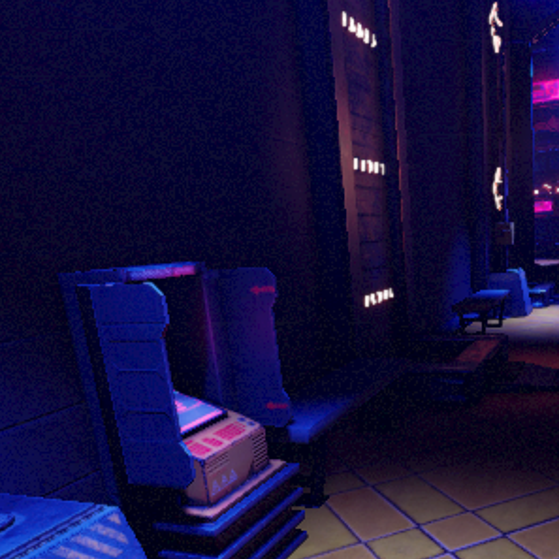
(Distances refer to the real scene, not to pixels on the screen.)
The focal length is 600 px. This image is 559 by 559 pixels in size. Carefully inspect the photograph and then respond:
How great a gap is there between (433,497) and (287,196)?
379 centimetres

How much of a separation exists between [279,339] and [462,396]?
7.38 ft

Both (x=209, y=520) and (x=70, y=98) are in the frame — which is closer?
(x=209, y=520)

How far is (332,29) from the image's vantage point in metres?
7.31

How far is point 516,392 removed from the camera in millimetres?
7071

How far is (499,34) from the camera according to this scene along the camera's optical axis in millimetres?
16640

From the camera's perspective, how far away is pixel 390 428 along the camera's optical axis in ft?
20.3

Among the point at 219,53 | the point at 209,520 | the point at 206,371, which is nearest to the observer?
the point at 209,520

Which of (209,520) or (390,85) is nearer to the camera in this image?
(209,520)

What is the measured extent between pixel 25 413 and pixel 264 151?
3716mm

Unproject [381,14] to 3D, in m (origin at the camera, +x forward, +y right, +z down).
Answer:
(9.09, 1.49, -3.52)

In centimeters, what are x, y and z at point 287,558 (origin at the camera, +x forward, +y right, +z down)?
(370, 4, 181)

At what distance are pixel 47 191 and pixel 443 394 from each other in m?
4.62

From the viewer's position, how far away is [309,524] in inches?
169

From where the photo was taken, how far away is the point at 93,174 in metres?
4.68

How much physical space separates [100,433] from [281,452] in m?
1.60

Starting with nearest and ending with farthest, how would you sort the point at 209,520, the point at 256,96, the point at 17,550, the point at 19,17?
1. the point at 17,550
2. the point at 209,520
3. the point at 19,17
4. the point at 256,96

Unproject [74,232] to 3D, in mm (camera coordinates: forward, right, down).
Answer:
(4474, -1308, -250)

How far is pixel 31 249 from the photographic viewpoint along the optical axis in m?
4.17

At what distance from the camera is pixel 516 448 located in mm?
5235

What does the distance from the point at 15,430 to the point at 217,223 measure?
8.66 ft

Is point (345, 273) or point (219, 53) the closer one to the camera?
point (219, 53)

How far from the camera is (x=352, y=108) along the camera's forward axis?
8276 millimetres
